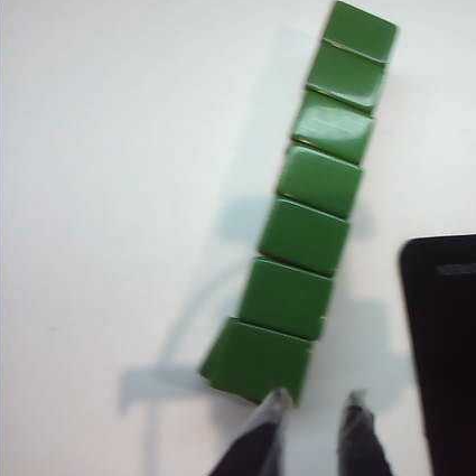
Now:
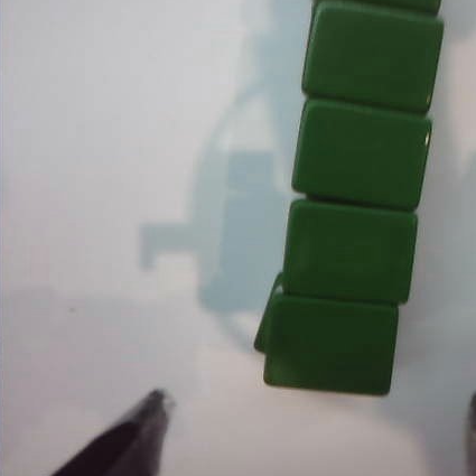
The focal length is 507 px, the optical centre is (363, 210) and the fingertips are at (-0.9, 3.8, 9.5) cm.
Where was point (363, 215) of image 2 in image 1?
[298, 274]
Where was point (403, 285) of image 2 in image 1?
[317, 326]
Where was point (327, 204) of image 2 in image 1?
[277, 263]
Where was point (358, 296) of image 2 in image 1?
[286, 328]
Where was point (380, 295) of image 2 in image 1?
[300, 330]
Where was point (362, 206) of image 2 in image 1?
[298, 268]
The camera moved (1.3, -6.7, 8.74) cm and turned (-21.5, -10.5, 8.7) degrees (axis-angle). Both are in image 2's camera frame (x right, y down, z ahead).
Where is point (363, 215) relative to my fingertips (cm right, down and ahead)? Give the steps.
Same point in image 1: (298, 274)
Lens distortion: small
Corrected for the turn = (298, 274) rotated by (21.5, 10.5, -8.7) degrees = (387, 83)
Disparity in y = 83 - 215 = -132 px
Pixels from centre = 83 - 210 = -127 px
Depth = (focal length * move down - pixels from centre * move ahead) / disparity = (507 * (-6.7) - (-127) * 8.74) / (-132) = (-3396.9 - (-1109.98)) / (-132) = -2286.92 / (-132) = 17.3 cm
Right of the camera = (x - centre x) * depth / focal length = (363 - 363) * 17.3 / 507 = 0.0 cm
Down from the camera = (y - centre y) * depth / focal length = (215 - 210) * 17.3 / 507 = 0.2 cm
From the fingertips = (right, down, depth) - fingertips = (0.0, 0.2, 17.3) - (-0.9, 3.8, 9.5) = (0.9, -3.6, 7.8) cm
Between the fingers? no
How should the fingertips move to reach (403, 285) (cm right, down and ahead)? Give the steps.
Same point in image 1: (317, 326)
Lens distortion: small
Corrected for the turn = (317, 326) rotated by (21.5, 10.5, -8.7) degrees = (414, 132)
Disparity in y = 132 - 285 = -153 px
Pixels from centre = 132 - 210 = -78 px
Depth = (focal length * move down - pixels from centre * move ahead) / disparity = (507 * (-6.7) - (-78) * 8.74) / (-153) = (-3396.9 - (-681.72)) / (-153) = -2715.18 / (-153) = 17.7 cm
Right of the camera = (x - centre x) * depth / focal length = (403 - 363) * 17.7 / 507 = 1.4 cm
Down from the camera = (y - centre y) * depth / focal length = (285 - 210) * 17.7 / 507 = 2.6 cm
From the fingertips = (right, down, depth) - fingertips = (1.4, 2.6, 17.7) - (-0.9, 3.8, 9.5) = (2.3, -1.2, 8.2) cm
Between the fingers? no
